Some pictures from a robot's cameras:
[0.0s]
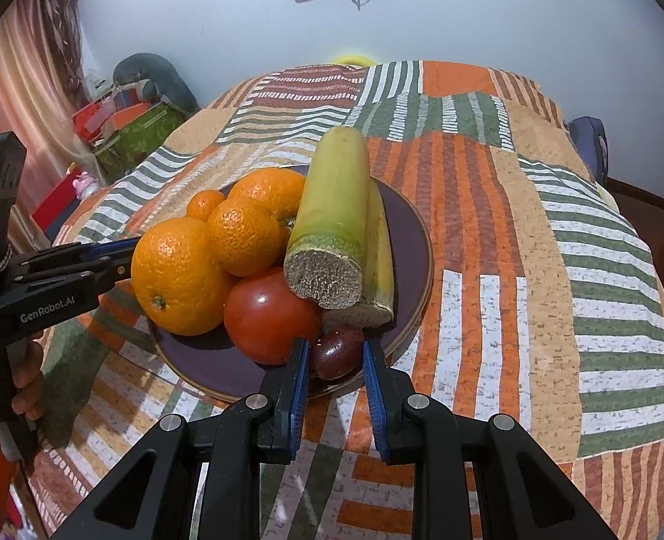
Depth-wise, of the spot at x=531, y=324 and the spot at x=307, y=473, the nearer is the spot at x=307, y=473.
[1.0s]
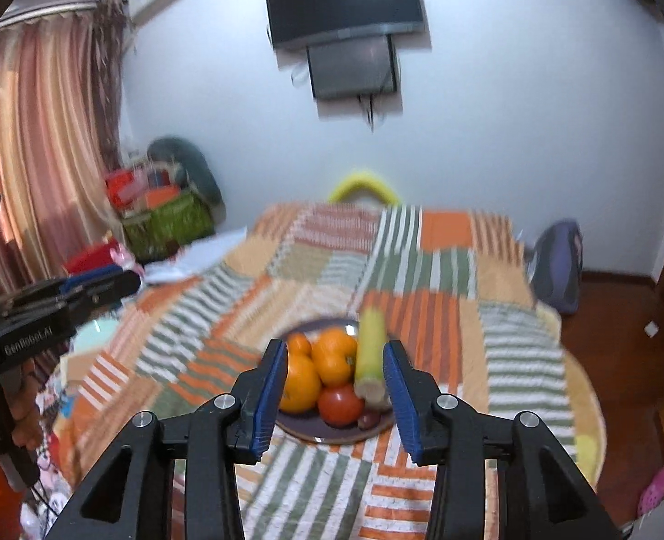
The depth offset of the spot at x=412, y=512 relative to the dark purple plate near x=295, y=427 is -8.8 centimeters.
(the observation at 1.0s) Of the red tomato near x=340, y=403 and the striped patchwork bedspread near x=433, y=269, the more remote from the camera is the striped patchwork bedspread.
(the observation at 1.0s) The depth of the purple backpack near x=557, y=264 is 101.9 centimeters.
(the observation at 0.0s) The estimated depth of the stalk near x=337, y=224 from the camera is 10.6 centimeters.
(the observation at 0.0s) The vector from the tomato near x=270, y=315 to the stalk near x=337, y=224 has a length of 4.8 centimeters.
